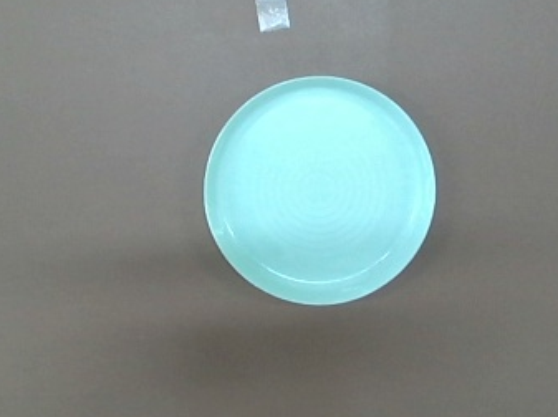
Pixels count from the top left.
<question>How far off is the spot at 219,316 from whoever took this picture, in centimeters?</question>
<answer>54.5 cm.</answer>
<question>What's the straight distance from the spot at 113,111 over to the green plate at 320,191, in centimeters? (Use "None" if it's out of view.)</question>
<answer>18.0 cm.</answer>
